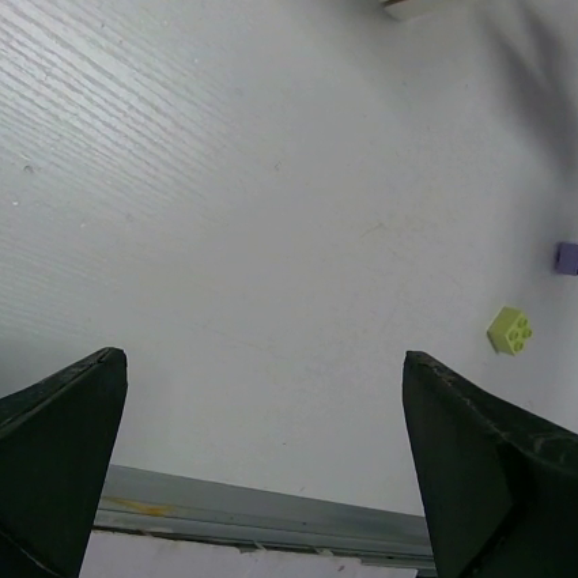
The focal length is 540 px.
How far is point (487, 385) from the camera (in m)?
0.520
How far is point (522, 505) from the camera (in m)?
0.075
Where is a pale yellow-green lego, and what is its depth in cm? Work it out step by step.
Pixel: (510, 331)
Endpoints: (497, 351), (522, 313)
Apparent size = √((522 - 497)² + (351 - 313)²) = 45 px
Actual size ≈ 4.2 cm
Distance = focal length · actual size / apparent size = 540 · 4.2 / 45 = 50.4 cm
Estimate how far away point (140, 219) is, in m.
0.287
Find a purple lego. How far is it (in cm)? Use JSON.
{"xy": [573, 256], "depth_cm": 53.1}
